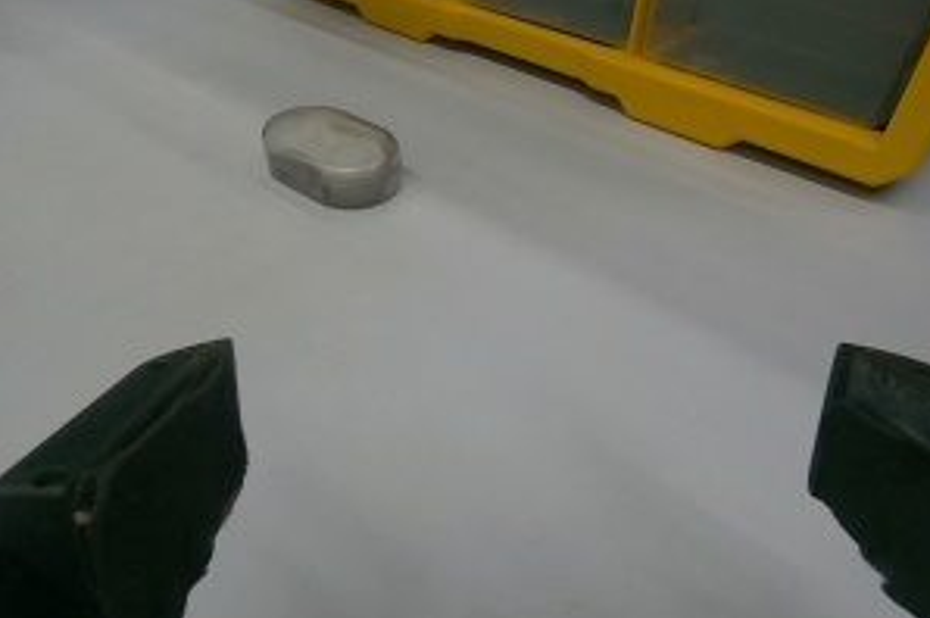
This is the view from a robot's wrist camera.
Q1. How far off is the oval case at (332, 154) from the yellow organiser at (719, 45)?
[a] 10 cm
[b] 33 cm
[c] 59 cm
[d] 18 cm
A1. d

Q2. Quick check: width of the oval case at (332, 154)?
[a] 2 cm
[b] 4 cm
[c] 6 cm
A2. c

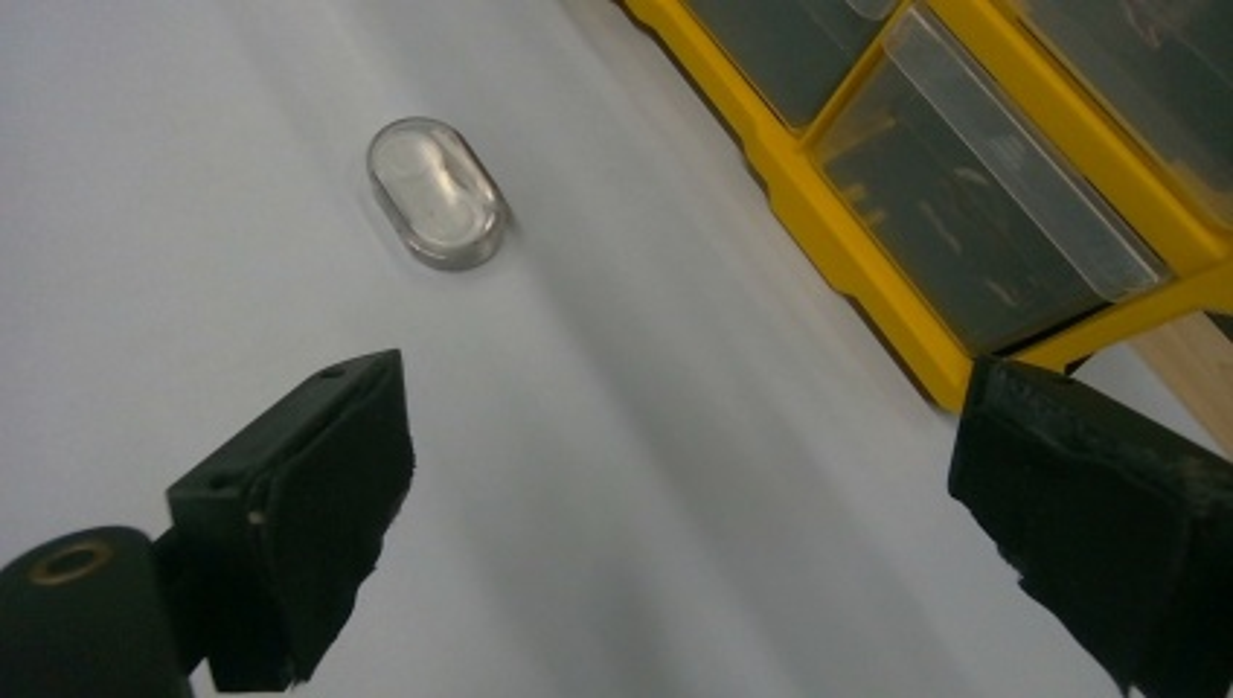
Q3. How far off is the case at (437, 190) from the organizer at (812, 175)?
[a] 16 cm
[b] 57 cm
[c] 9 cm
[d] 30 cm
A3. a

Q4. Quick check: width of the case at (437, 190)?
[a] 4 cm
[b] 6 cm
[c] 9 cm
A4. a

